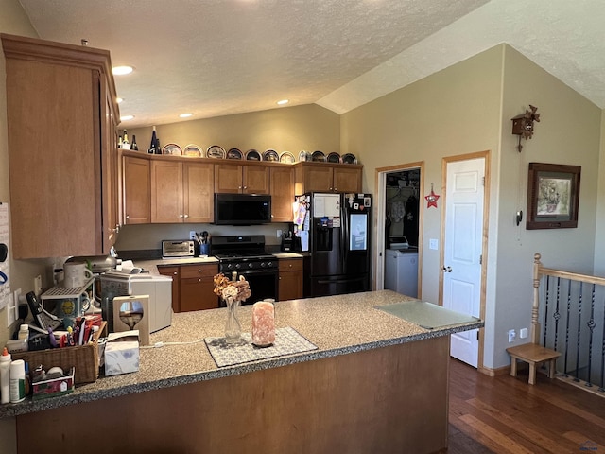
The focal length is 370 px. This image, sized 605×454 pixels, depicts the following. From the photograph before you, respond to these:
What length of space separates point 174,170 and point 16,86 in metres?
3.16

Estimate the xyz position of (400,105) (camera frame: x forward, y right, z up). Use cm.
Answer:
(464, 124, 154)

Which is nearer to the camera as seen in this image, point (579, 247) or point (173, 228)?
point (579, 247)

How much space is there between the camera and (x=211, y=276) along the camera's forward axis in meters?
4.59

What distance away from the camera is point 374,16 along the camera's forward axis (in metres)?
2.81

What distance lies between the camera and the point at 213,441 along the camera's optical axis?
1688 millimetres

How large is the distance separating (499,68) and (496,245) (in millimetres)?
1648

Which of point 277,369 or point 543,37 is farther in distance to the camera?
point 543,37

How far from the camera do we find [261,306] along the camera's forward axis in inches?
69.6

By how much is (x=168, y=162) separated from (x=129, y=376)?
3.64 metres

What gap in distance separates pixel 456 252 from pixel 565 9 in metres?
2.27

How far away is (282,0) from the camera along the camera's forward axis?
7.14ft

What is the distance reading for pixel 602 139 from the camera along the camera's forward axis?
4.09 metres

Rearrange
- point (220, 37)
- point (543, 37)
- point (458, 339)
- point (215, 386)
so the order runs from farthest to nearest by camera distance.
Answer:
point (458, 339)
point (543, 37)
point (220, 37)
point (215, 386)

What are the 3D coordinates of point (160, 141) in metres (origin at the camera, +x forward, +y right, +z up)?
(4.87, -1.89, 1.14)

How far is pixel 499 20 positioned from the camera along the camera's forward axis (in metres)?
3.10

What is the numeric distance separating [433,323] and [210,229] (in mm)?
3751

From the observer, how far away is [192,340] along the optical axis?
1828 mm

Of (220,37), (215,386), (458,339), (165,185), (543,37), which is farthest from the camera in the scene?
(165,185)

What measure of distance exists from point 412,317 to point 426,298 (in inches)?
87.3

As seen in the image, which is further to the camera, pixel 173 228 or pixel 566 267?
pixel 173 228

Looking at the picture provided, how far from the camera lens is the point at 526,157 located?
355 cm

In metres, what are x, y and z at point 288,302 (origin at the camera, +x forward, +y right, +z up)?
(2.62, -0.10, -0.54)
